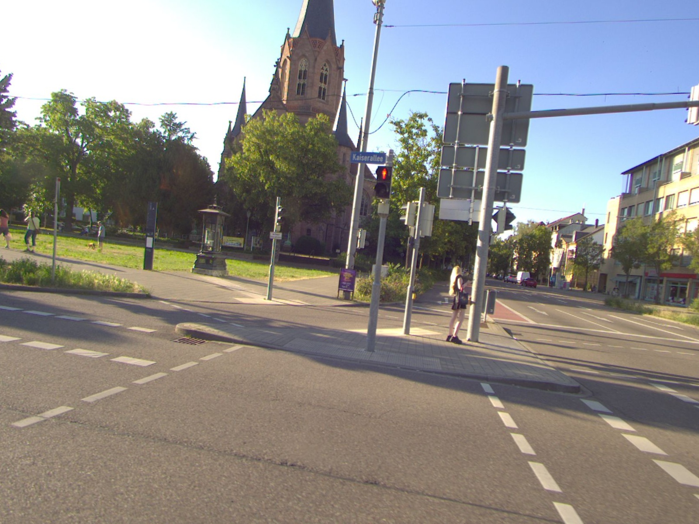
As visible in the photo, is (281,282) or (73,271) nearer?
(73,271)

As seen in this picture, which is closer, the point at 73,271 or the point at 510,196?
the point at 510,196

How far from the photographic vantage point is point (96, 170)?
2039 inches

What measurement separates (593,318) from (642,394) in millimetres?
17111

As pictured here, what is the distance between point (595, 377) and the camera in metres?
8.01

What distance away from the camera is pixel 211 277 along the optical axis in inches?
763

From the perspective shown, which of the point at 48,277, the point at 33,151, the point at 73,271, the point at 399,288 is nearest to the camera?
the point at 48,277

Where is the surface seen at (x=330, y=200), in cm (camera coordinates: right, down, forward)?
(-190, -564, 4146)

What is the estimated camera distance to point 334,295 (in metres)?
19.5

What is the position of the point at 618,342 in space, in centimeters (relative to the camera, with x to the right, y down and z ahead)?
(848, 245, 1368)

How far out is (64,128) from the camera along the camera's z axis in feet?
169

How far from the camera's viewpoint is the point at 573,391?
6562mm

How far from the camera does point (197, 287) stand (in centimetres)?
1561

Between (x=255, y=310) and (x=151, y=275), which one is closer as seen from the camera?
(x=255, y=310)

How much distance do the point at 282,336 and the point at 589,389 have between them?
5381 mm

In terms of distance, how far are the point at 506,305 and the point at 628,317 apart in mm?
6864

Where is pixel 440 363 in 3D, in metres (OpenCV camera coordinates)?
(1.57, 1.70, 7.45)

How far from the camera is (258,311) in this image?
12.2 meters

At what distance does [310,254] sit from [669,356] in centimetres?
5189

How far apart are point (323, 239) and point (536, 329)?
2136 inches

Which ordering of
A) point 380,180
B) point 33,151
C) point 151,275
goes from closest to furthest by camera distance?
point 380,180
point 151,275
point 33,151

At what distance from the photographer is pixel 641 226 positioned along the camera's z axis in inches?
2266

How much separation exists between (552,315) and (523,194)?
13298mm
